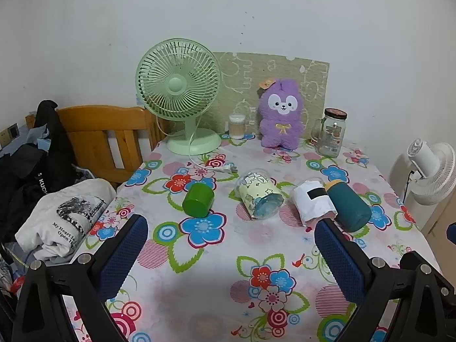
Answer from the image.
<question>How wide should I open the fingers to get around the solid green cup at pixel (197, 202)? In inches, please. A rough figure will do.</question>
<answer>I'd put it at 2 inches.</answer>
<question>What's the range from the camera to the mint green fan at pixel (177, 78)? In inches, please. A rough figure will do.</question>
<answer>Its depth is about 17 inches.</answer>
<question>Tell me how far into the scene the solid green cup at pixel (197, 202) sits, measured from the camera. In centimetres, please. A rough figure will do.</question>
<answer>Roughly 35 centimetres.</answer>
